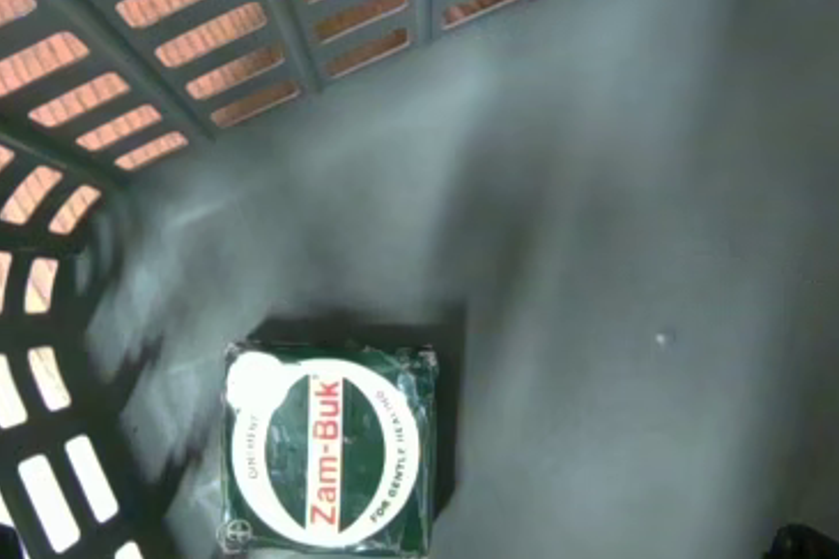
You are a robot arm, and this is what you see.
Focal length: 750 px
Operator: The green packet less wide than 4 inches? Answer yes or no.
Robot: Yes
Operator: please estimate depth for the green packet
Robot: The depth of the green packet is 8.7 inches.
